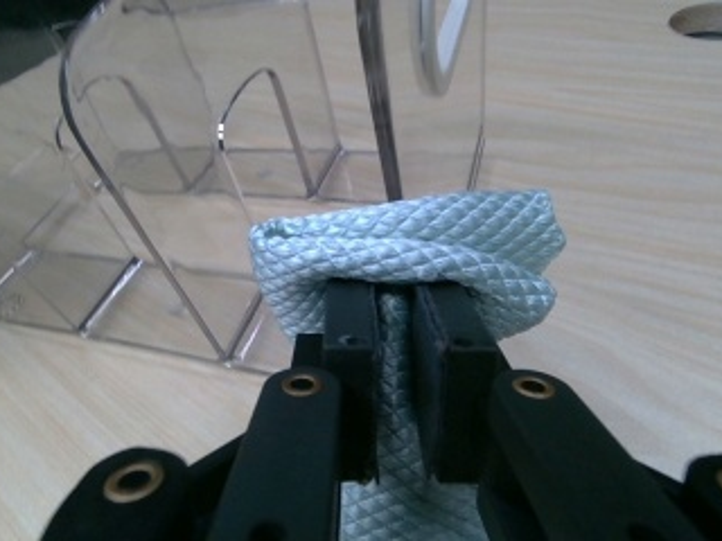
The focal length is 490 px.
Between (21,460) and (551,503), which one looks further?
(21,460)

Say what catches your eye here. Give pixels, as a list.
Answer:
- folded pale blue cloth [416,264]

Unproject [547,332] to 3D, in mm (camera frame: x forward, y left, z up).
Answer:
(183, -68, -23)

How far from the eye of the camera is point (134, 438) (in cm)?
18.3

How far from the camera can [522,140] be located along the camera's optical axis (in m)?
0.26

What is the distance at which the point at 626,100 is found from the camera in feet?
0.88

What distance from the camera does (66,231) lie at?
0.28 metres

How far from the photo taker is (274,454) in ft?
0.18

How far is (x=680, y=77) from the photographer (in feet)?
0.89

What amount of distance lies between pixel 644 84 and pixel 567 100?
0.04 m

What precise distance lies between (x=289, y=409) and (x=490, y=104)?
0.872 feet

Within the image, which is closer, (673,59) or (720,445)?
(720,445)

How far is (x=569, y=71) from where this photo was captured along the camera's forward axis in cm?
29.5

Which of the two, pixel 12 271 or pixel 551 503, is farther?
pixel 12 271

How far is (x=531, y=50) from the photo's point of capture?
0.32 m

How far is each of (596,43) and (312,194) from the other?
207 millimetres

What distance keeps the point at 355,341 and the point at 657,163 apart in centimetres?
21.8

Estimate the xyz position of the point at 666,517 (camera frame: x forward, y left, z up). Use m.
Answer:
(0.048, -0.029, -0.023)
